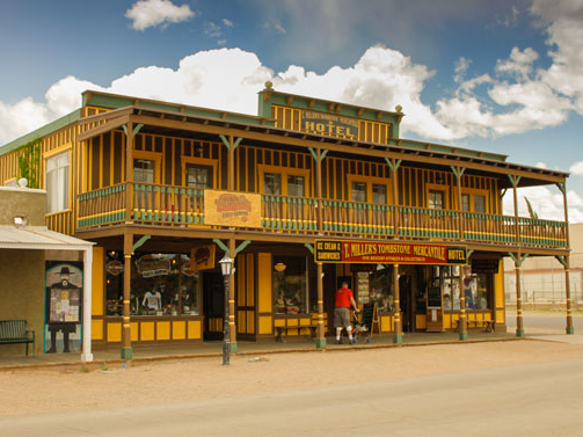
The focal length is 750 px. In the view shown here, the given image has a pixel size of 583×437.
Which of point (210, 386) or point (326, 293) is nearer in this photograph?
point (210, 386)

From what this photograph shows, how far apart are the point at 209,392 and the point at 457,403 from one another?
416 cm

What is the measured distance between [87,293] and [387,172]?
11870 mm

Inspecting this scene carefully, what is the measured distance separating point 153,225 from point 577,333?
1660 centimetres

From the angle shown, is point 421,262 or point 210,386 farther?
point 421,262

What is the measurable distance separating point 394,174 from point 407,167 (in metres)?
3.69

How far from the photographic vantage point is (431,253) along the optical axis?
22.3m

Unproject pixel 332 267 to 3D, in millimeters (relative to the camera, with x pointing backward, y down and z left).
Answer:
(-24256, 1566, -1305)

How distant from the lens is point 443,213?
23211mm

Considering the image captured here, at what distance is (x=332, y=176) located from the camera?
23.4 metres

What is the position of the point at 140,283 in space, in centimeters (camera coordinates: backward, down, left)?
(-1987, 172, 398)

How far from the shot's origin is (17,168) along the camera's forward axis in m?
22.3

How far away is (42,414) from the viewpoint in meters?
10.4

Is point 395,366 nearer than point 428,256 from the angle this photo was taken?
Yes

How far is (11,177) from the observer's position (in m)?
22.7

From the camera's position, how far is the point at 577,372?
48.9 feet

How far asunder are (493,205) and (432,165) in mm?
3788

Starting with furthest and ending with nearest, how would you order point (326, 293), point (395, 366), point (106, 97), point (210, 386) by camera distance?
point (326, 293), point (106, 97), point (395, 366), point (210, 386)

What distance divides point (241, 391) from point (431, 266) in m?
14.5

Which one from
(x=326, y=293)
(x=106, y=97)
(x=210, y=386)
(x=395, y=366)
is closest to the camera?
(x=210, y=386)

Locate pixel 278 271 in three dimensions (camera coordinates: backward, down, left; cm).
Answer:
(-2222, 157, 38)

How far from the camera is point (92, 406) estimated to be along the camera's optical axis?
36.5 ft

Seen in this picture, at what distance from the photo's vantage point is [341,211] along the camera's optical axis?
68.7ft
